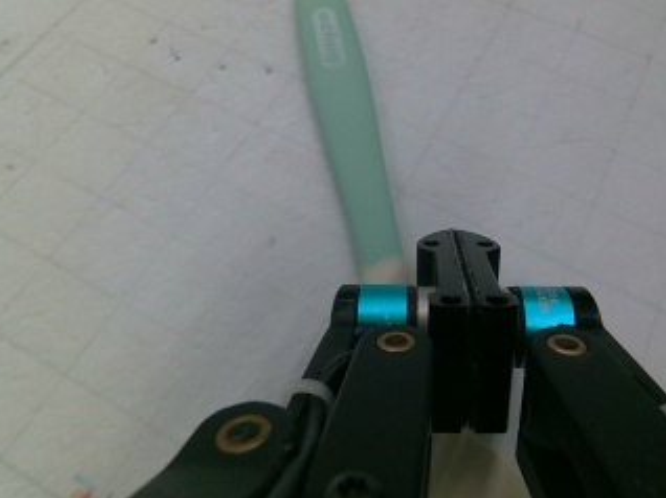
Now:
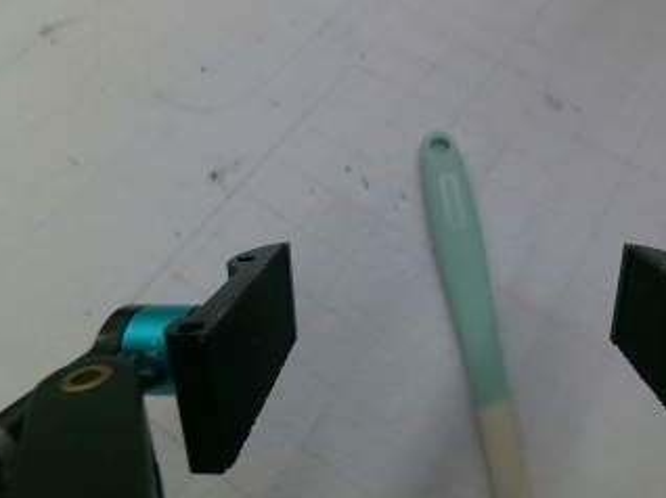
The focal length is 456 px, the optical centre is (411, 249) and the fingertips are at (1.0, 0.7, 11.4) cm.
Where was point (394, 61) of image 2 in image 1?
out of view
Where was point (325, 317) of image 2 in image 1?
[111, 212]
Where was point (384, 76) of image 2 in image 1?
out of view
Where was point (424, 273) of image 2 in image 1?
[242, 150]
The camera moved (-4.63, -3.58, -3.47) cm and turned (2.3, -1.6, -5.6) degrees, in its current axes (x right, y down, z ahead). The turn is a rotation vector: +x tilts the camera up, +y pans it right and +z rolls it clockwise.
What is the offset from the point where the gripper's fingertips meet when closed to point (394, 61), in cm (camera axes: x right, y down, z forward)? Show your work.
Match in image 1: out of view, so can't triangulate
Estimated depth ≈ 20.8 cm
Right of the camera = (x − centre x) × depth ÷ focal length = (394 − 411) × 20.8 ÷ 456 = -0.8 cm
Down from the camera = (y − centre y) × depth ÷ focal length = (61 − 249) × 20.8 ÷ 456 = -8.6 cm
From the fingertips = (right, down, depth) − fingertips = (-0.8, -8.6, 20.8) − (1.0, 0.7, 11.4) = (-1.8, -9.3, 9.4) cm
Between the fingers? no
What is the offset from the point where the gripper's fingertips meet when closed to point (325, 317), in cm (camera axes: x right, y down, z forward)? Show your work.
Match in image 1: (111, 212)
Lens distortion: small
Corrected for the turn = (111, 212) rotated by (-2.3, 1.6, 5.6) degrees = (134, 203)
Disparity in x = 134 − 325 = -191 px
Pixels from centre = 134 − 411 = -277 px
Depth = (focal length × move right − pixels from centre × move ahead) ÷ disparity = (456 × (-4.63) − (-277) × (-3.47)) ÷ (-191) = (-2111.28 − 961.19) ÷ (-191) = -3072.47 ÷ (-191) = 16.1 cm
Right of the camera = (x − centre x) × depth ÷ focal length = (325 − 411) × 16.1 ÷ 456 = -3.0 cm
Down from the camera = (y − centre y) × depth ÷ focal length = (317 − 249) × 16.1 ÷ 456 = 2.4 cm
From the fingertips = (right, down, depth) − fingertips = (-3.0, 2.4, 16.1) − (1.0, 0.7, 11.4) = (-4.0, 1.7, 4.7) cm
Between the fingers? no
